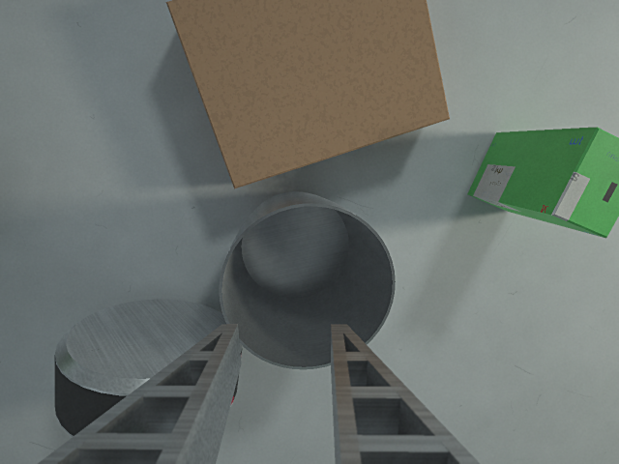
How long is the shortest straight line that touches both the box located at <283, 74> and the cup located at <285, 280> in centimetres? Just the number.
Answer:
1.1
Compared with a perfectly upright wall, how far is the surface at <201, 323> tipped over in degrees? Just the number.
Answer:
0
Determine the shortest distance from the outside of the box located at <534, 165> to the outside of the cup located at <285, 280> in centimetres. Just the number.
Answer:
7.6
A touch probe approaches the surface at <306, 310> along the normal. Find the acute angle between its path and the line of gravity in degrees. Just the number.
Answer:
86
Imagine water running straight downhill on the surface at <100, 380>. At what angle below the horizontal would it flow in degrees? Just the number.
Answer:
48
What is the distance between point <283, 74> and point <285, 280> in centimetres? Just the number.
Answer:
11.5
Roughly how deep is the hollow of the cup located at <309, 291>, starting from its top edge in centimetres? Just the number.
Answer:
6.7
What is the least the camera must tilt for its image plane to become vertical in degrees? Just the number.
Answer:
75
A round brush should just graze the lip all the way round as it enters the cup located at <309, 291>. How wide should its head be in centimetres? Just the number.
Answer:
7.2
